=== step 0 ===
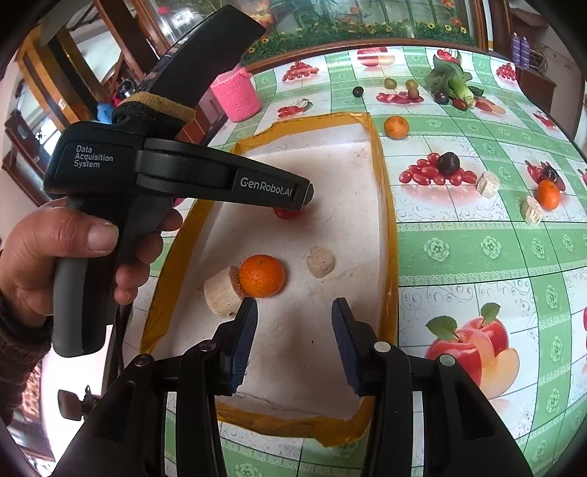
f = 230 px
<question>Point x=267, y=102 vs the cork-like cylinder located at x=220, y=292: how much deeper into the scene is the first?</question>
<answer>Around 265 millimeters deeper.</answer>
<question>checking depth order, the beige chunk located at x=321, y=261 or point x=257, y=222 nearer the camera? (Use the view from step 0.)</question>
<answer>The beige chunk located at x=321, y=261, it seems.</answer>
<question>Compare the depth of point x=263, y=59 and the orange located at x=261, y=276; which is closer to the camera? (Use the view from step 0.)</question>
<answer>Closer: the orange located at x=261, y=276</answer>
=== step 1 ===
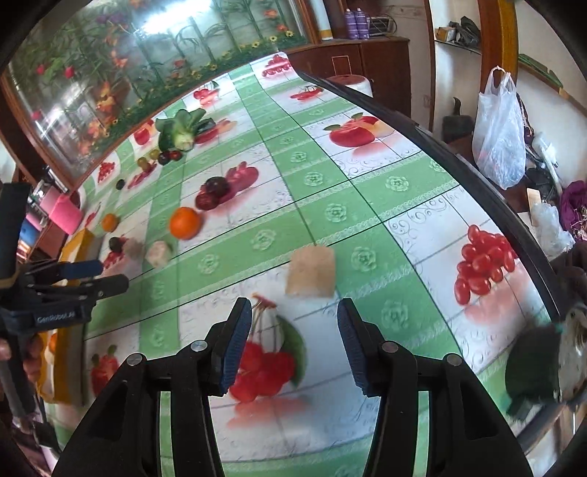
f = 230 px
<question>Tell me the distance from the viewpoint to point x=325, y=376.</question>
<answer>Around 125 millimeters.</answer>
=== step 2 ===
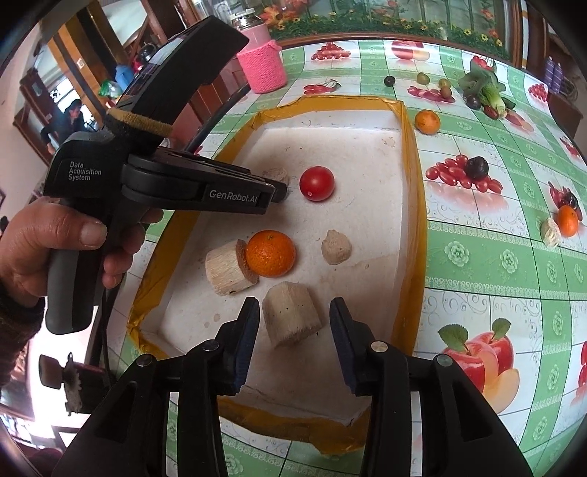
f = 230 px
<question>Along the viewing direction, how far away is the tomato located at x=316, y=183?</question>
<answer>Estimated at 179 millimeters.</answer>
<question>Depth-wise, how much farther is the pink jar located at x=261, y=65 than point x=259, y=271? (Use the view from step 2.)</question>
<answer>It's 158 millimeters farther away.</answer>
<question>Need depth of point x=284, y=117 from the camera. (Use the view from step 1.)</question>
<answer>The depth is 329 millimeters.</answer>
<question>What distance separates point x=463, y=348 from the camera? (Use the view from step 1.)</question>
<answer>Point x=463, y=348 sits about 104 millimeters away.</answer>
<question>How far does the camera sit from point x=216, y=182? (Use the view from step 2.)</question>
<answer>It's about 99 millimeters away.</answer>
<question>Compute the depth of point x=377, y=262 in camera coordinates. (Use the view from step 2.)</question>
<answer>Its depth is about 155 millimeters.</answer>
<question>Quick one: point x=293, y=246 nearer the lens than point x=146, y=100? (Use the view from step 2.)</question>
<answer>No.</answer>
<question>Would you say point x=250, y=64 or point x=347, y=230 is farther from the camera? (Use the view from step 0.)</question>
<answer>Point x=250, y=64 sits farther back.</answer>
